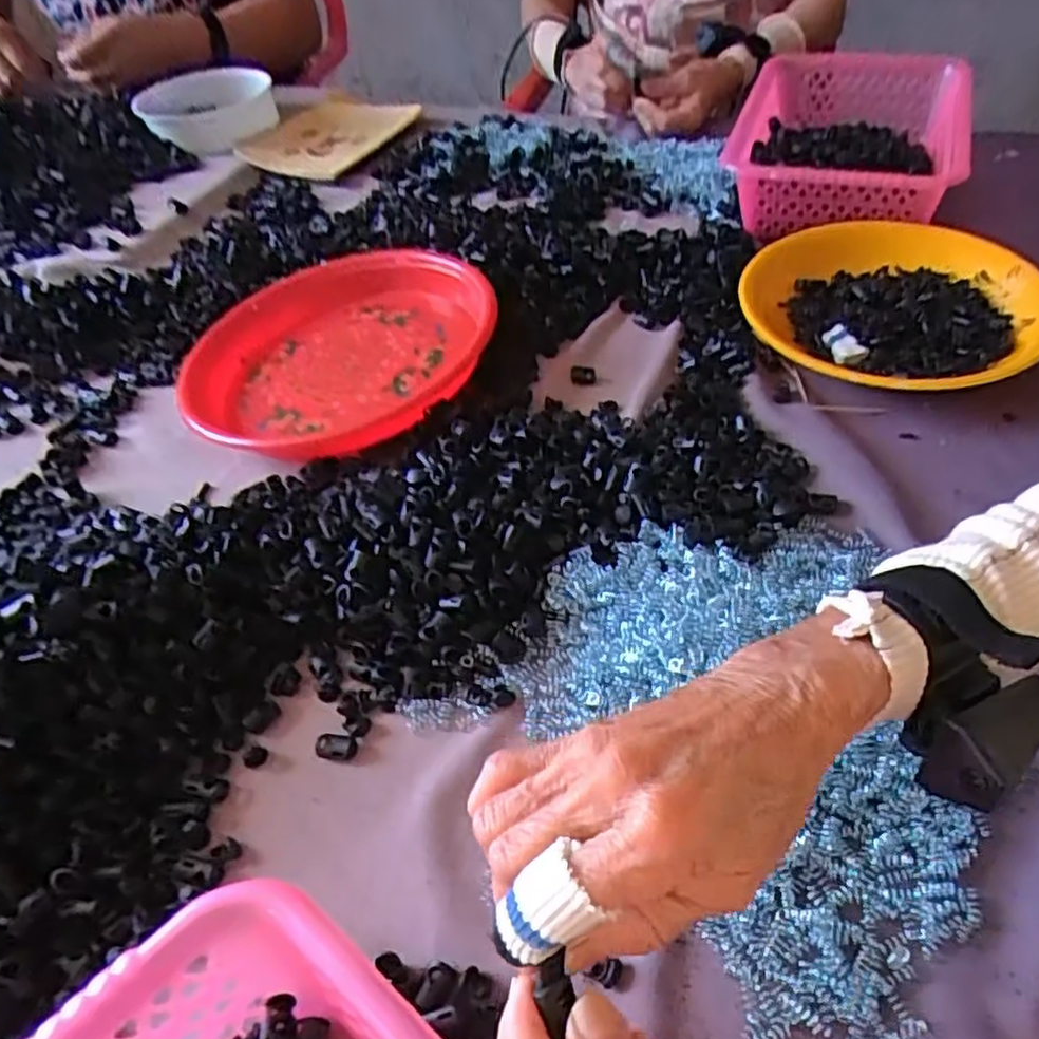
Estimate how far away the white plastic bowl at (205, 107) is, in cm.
90.8
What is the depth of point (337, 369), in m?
0.57
